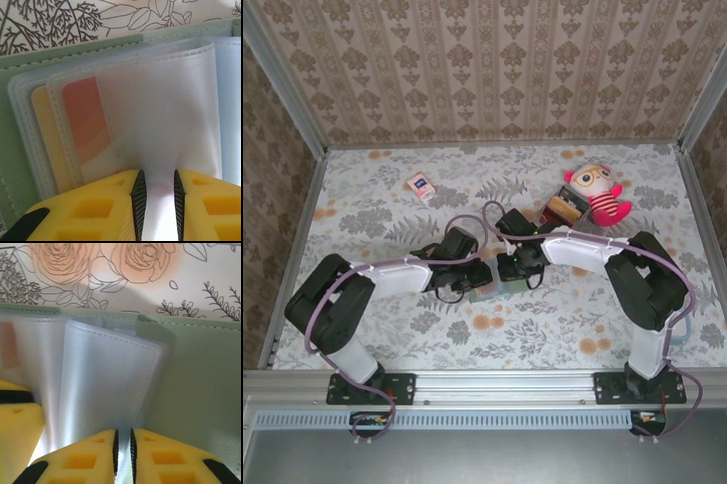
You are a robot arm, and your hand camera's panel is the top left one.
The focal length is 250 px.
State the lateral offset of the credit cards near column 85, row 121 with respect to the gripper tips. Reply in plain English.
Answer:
The off-center distance of the credit cards near column 85, row 121 from the gripper centerline is 2.3 centimeters left.
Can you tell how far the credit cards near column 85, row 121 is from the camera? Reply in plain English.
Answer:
In this image, the depth of the credit cards near column 85, row 121 is roughly 7.7 centimeters.
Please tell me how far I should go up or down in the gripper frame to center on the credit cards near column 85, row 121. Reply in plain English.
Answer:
According to the wrist camera, the credit cards near column 85, row 121 sit relative to the claw's center line at 2.9 centimeters up.
